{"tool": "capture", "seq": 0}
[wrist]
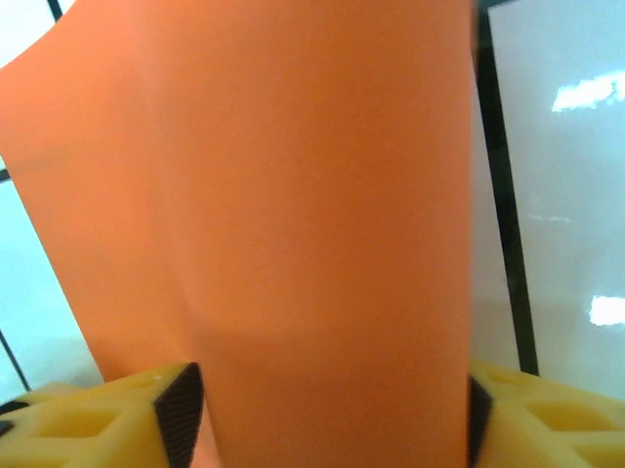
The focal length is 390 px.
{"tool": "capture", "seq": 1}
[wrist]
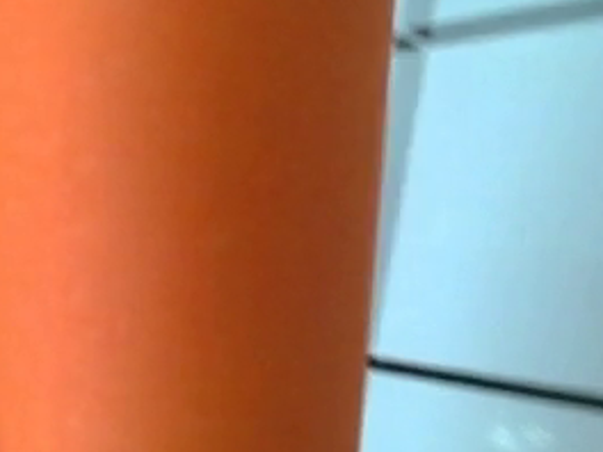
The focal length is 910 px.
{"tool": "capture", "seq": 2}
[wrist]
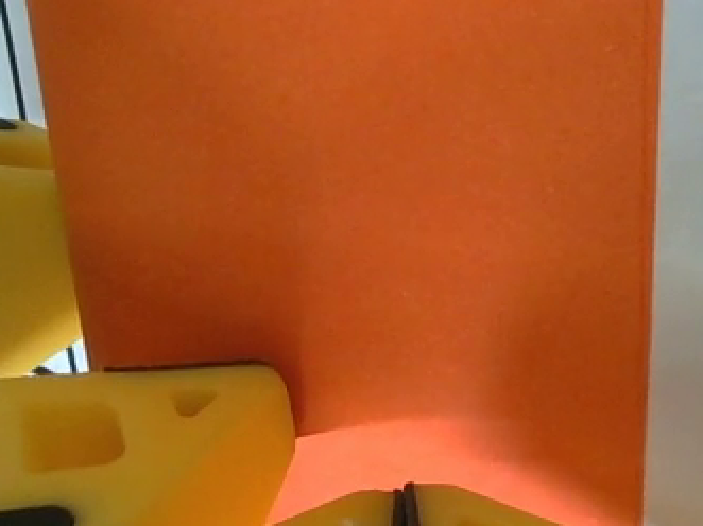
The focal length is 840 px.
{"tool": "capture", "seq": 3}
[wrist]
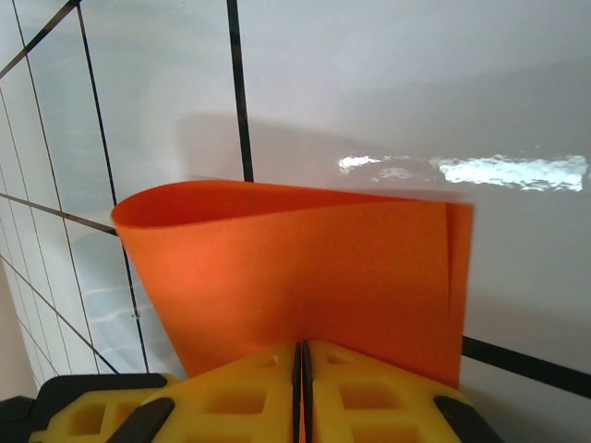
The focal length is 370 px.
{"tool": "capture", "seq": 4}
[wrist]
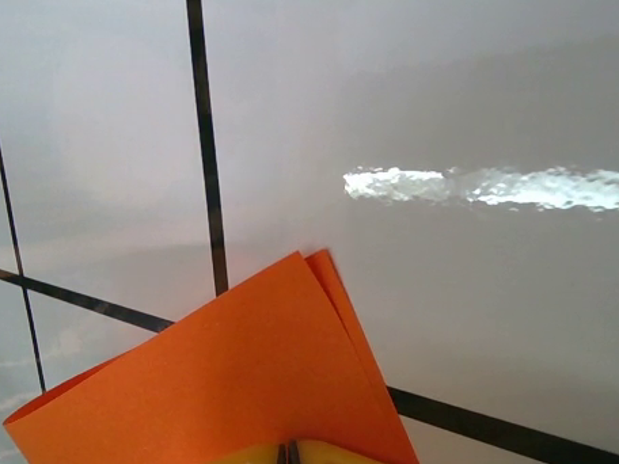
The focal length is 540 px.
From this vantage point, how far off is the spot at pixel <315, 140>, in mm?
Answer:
78 mm
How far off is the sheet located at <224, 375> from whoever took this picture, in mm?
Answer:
91 mm
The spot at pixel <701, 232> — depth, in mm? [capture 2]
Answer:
77 mm
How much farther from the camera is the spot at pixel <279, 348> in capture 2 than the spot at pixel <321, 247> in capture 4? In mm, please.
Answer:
30 mm
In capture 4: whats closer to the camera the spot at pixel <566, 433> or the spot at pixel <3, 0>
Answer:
The spot at pixel <566, 433>
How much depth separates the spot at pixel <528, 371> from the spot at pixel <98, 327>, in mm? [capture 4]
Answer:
71 mm
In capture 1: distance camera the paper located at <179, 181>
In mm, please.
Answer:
35 mm
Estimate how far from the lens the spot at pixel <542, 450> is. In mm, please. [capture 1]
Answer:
231 mm
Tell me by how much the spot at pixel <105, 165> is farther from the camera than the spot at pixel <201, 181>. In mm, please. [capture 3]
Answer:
59 mm
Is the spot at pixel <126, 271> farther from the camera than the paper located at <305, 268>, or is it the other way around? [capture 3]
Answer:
The spot at pixel <126, 271>
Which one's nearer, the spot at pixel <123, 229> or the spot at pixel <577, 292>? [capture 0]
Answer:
The spot at pixel <577, 292>
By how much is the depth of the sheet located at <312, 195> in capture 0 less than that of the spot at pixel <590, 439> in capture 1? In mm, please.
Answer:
163 mm
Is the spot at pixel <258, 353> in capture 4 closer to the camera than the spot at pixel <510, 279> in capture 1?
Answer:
Yes
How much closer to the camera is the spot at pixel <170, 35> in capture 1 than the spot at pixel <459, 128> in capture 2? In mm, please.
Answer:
53 mm
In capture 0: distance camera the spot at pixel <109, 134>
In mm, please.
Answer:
107 mm
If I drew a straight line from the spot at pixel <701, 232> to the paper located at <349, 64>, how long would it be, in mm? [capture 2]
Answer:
41 mm
